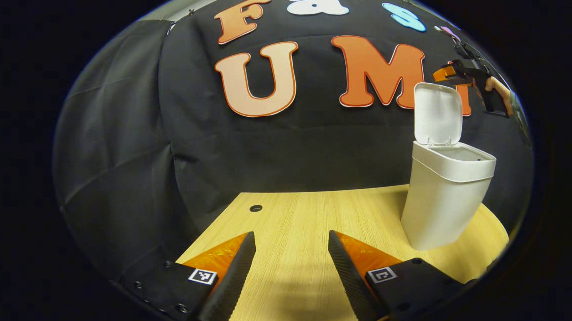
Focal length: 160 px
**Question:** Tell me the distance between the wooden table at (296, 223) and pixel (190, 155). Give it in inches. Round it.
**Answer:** About 20 in

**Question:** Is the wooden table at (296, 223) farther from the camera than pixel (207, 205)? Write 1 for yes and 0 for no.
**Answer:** 0

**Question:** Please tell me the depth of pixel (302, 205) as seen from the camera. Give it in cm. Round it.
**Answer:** About 59 cm

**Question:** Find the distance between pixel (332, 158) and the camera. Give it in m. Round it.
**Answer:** About 0.57 m

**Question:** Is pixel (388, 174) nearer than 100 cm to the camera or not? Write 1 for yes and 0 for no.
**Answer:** 1

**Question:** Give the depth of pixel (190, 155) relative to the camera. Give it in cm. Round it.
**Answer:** About 59 cm

